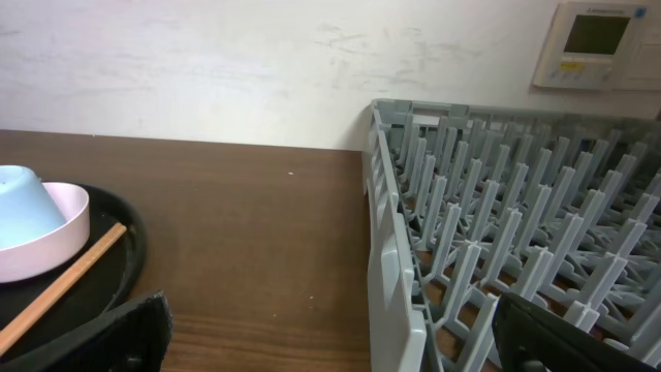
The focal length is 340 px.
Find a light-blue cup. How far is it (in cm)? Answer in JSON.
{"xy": [31, 215], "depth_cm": 30.0}
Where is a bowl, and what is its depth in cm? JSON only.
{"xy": [28, 258], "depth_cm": 29.4}
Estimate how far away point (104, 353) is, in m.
0.069
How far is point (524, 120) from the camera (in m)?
0.554
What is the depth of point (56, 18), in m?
0.528
